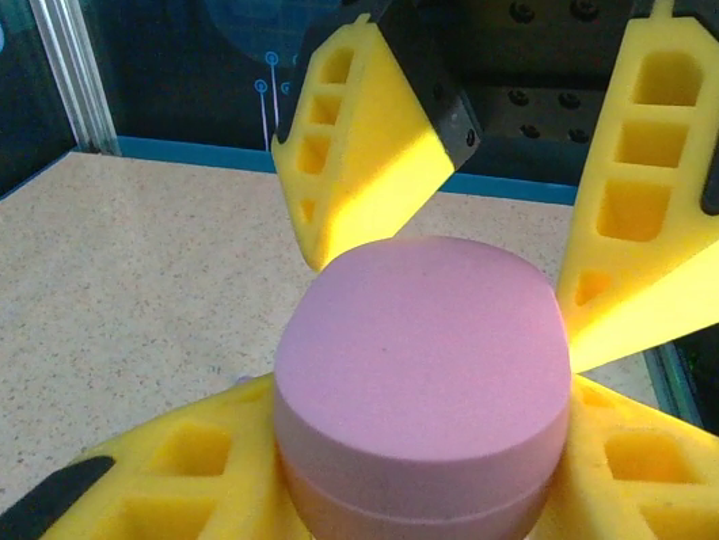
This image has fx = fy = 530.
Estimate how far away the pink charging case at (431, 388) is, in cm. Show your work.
Physical span ≈ 3.5 cm
Endpoints: (276, 388), (569, 388)
Apparent span = 569 - 276 = 293 px
Distance from the camera = focal length × physical span / apparent span = 530 × 3.5 / 293 = 6.3 cm
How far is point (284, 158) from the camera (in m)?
0.136
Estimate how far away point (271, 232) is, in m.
0.581
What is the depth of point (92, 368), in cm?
42.1
